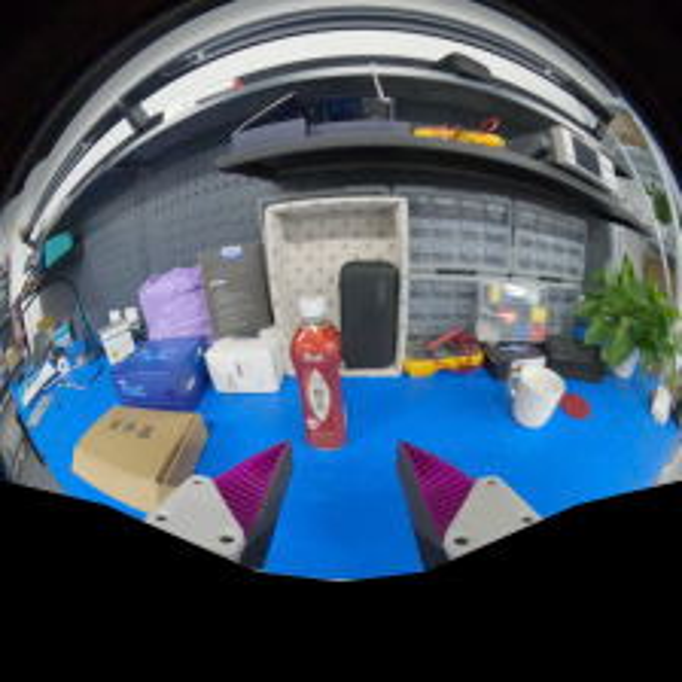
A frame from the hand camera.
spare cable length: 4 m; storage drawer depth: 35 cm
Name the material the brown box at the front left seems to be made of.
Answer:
cardboard
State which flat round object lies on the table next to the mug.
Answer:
a red disk
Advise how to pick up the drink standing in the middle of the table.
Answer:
grip its sides and keep it upright
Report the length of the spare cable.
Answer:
4 m
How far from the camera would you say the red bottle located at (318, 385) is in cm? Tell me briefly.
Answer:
It's about 31.7 centimetres away.
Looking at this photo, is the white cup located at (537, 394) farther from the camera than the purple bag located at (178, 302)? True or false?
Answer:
False
